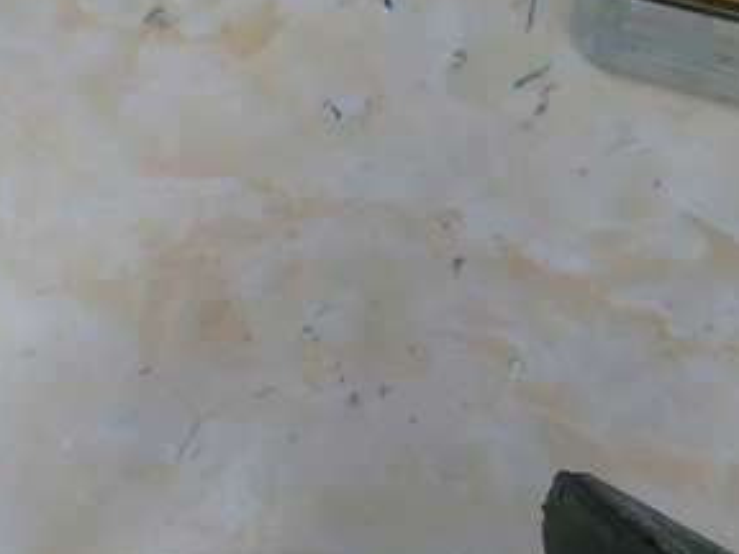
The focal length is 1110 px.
Query: Depth of point x=257, y=357 from the viewer? Tell me briefly.
Result: Estimated at 28 centimetres.
Query: Guess how far point x=8, y=70 is from the lens. Tell me briefly.
Result: Somewhere near 31 centimetres.
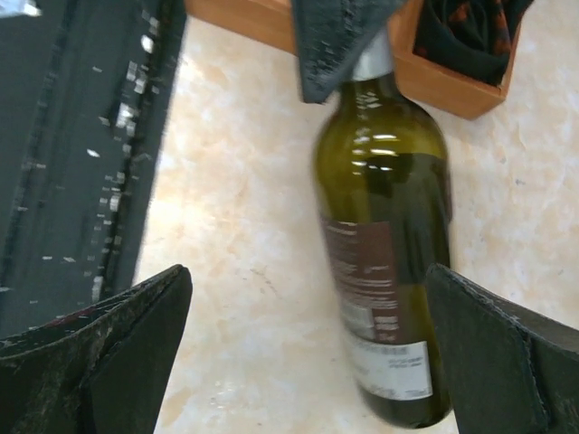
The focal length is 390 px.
Query: Depth of point x=543, y=291 from the viewer? Tell me briefly.
Result: Estimated at 33 centimetres.
Query: Guess how far point x=3, y=108 is from the lens. Tell me briefly.
Result: Somewhere near 29 centimetres.
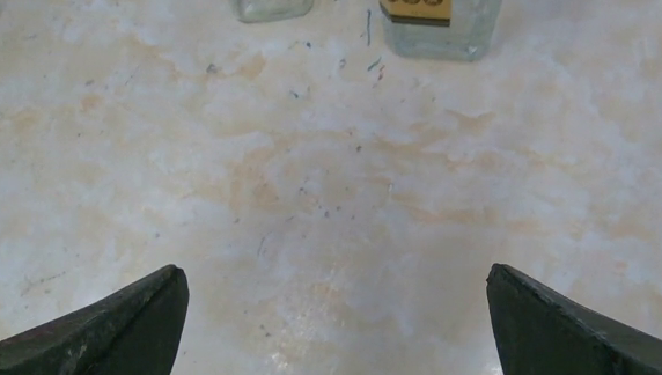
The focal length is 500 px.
Query: Depth of point x=479, y=20 from the viewer? Tell me briefly.
Result: Estimated at 26 centimetres.
Query: Guess how far point x=491, y=240 is from the lens. Tell me briefly.
Result: Somewhere near 27 centimetres.
